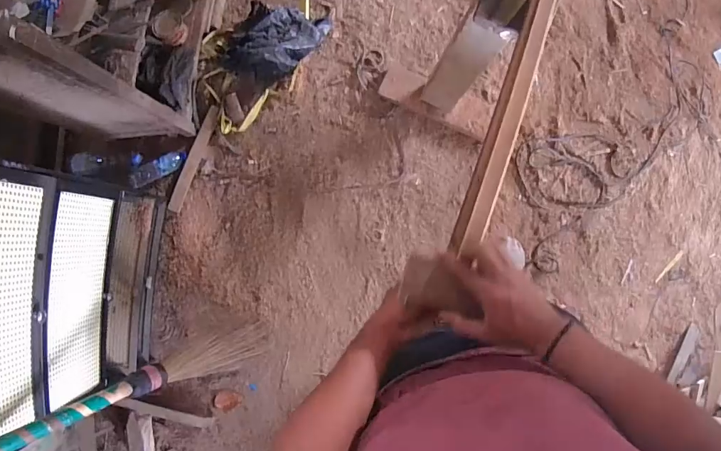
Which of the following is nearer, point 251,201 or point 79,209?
point 79,209

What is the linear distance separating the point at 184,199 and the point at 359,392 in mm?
1144

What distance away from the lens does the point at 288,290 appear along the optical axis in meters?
1.42

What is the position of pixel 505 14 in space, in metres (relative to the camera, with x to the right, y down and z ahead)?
(0.233, -0.364, 0.650)

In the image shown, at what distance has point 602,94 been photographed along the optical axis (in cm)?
138.8

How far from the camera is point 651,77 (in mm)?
1365

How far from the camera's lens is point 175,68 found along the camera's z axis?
1.19 metres

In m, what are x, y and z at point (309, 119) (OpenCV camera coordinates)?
(-0.173, -0.357, 1.434)

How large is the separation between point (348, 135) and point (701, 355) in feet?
5.35

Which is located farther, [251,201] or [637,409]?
[251,201]

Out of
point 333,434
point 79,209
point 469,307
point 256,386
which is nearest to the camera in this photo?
point 333,434

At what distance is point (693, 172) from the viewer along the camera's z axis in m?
1.35

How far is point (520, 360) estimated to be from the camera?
49.2 centimetres

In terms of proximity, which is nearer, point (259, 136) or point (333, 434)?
point (333, 434)

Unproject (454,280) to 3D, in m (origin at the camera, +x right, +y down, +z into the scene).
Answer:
(0.114, 0.067, 0.523)

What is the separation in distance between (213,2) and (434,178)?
1.02 metres

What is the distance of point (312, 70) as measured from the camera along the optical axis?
4.709 feet

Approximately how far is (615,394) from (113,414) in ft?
5.41

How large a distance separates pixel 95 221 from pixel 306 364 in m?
0.82

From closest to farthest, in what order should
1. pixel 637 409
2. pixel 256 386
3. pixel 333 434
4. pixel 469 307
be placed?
pixel 637 409 < pixel 333 434 < pixel 469 307 < pixel 256 386

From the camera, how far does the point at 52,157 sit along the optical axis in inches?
55.03

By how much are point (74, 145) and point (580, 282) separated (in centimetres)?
187.8

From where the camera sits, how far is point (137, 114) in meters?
1.14
